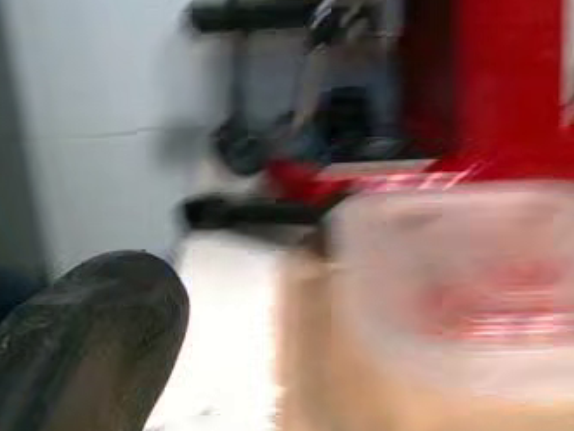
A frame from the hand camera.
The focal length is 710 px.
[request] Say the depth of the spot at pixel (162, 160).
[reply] 24.6 inches.
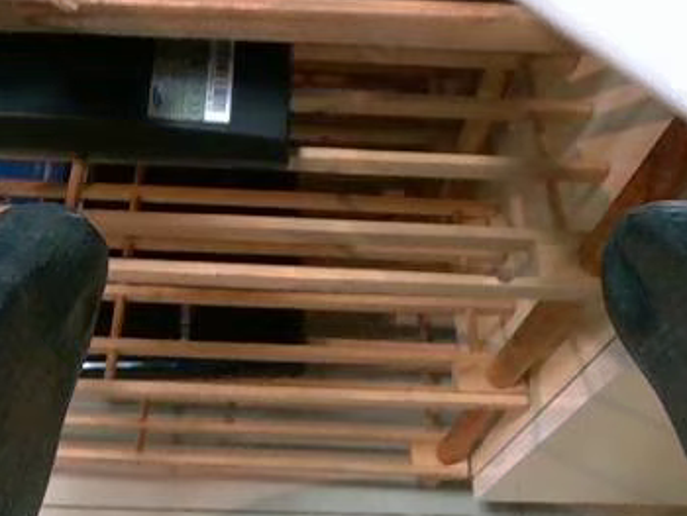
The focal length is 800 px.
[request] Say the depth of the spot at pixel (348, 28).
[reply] 9.5 inches.
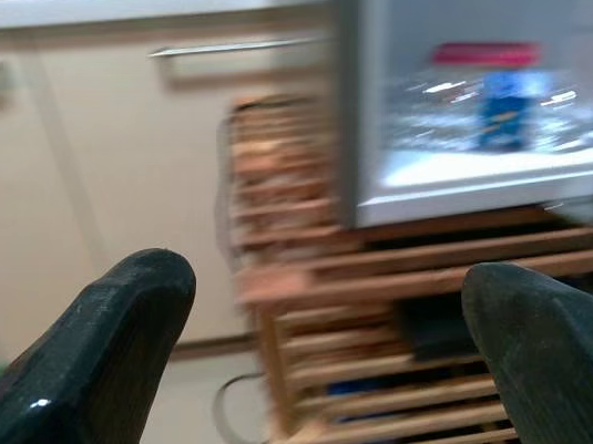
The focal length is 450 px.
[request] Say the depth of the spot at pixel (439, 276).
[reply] 12.6 inches.
